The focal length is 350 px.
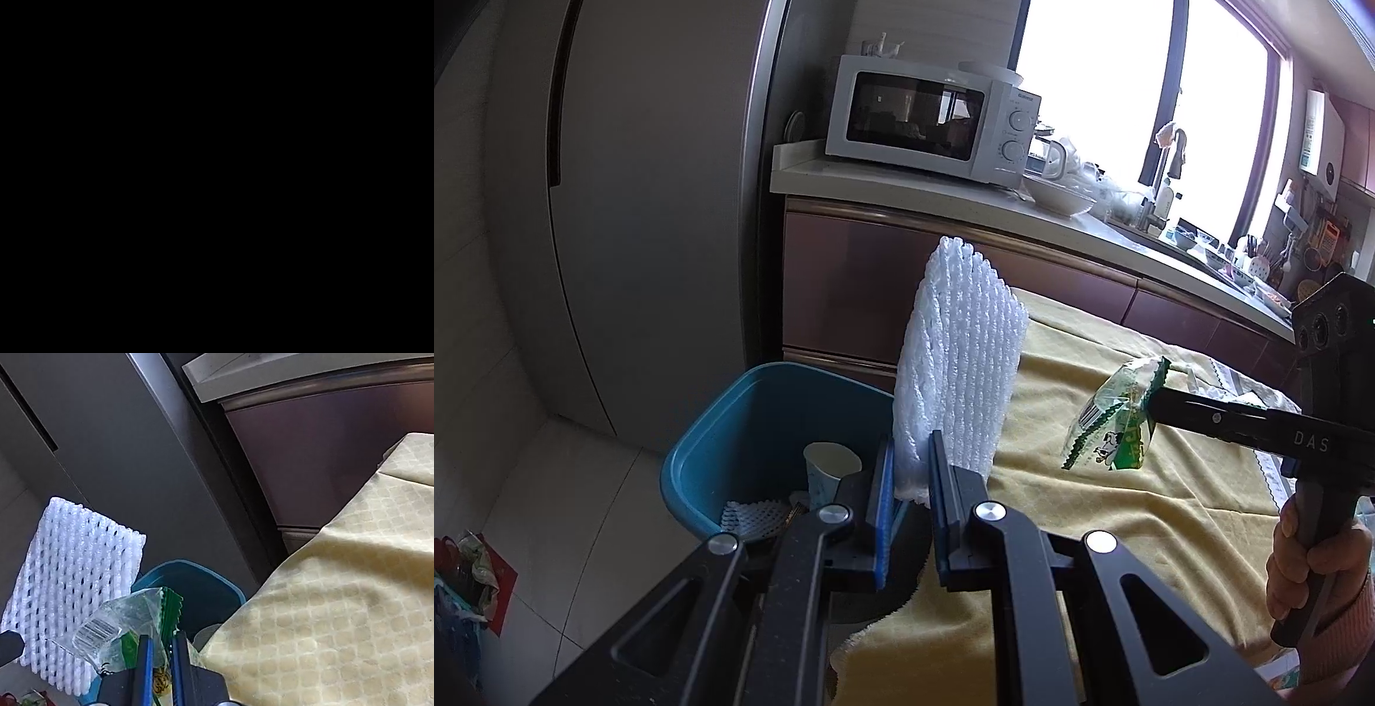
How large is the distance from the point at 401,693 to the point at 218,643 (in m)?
0.127

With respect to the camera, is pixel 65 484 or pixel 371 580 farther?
pixel 65 484

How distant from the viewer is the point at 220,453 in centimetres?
71.6

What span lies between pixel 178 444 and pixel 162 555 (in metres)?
0.435

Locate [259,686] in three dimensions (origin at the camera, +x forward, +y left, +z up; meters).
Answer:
(0.187, -0.027, -0.089)

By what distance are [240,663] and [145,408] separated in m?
0.546

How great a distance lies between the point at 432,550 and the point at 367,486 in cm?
10.3

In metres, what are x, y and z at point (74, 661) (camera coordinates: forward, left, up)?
(0.189, 0.086, -0.080)

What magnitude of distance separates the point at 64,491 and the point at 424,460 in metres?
1.065

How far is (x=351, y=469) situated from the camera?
1.927 feet

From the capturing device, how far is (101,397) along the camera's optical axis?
0.662m

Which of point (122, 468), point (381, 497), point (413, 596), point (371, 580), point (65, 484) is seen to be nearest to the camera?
point (413, 596)

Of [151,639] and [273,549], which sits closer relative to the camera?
[151,639]

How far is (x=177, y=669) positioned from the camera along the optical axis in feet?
0.307

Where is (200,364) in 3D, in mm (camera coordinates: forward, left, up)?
(639, 22, 327)

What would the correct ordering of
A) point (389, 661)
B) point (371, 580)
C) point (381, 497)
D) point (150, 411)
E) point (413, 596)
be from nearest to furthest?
1. point (389, 661)
2. point (413, 596)
3. point (371, 580)
4. point (381, 497)
5. point (150, 411)

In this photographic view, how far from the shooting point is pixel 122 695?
3.18 inches

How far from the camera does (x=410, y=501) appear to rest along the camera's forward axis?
0.822ft

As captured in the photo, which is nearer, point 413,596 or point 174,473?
point 413,596

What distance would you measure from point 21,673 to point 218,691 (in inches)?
61.30

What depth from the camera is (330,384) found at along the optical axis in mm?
498

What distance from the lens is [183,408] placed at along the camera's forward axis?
64.4 centimetres

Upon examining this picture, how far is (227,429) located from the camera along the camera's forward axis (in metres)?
0.728
